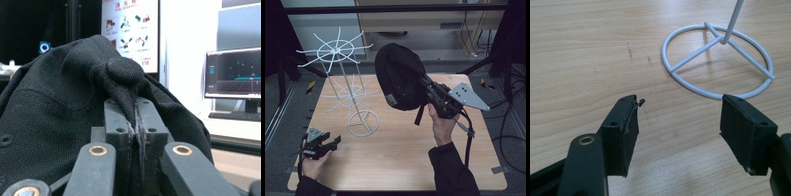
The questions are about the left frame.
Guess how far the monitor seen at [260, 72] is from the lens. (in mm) About 1547 millimeters from the camera.
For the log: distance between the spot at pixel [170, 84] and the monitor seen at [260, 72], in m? They're about 0.570 meters apart.
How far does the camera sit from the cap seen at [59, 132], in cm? Around 11.8 centimeters.
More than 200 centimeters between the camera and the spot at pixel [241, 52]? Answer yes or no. no
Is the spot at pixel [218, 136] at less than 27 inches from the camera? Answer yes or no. no
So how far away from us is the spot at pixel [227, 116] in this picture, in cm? 152.5 centimeters or so.
